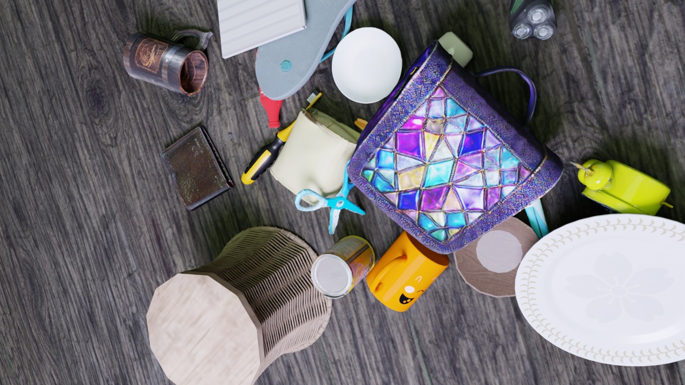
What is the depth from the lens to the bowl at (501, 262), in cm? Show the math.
Opposite edges: (466, 283), (538, 238)
Actual span across the view ≈ 11.7 cm
Span in the image = √((538 − 466)² + (283 − 238)²) = 85 px
Focal length ≈ 490 px
Depth = focal length × actual span / span in the image = 490 × 11.7 / 85 = 67.4 cm
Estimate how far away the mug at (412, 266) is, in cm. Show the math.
Opposite edges: (427, 247), (380, 302)
Actual span across the view ≈ 10.1 cm
Span in the image = √((427 − 380)² + (302 − 247)²) = 72 px
Depth = focal length × actual span / span in the image = 490 × 10.1 / 72 = 68.7 cm
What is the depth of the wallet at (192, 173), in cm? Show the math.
Opposite edges: (179, 138), (212, 199)
Actual span across the view ≈ 11.9 cm
Span in the image = √((212 − 179)² + (199 − 138)²) = 69 px
Depth = focal length × actual span / span in the image = 490 × 11.9 / 69 = 84.5 cm
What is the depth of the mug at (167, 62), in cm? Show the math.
Opposite edges: (123, 62), (208, 62)
Actual span across the view ≈ 13.9 cm
Span in the image = 208 − 123 = 85 px
Depth = focal length × actual span / span in the image = 490 × 13.9 / 85 = 80.1 cm
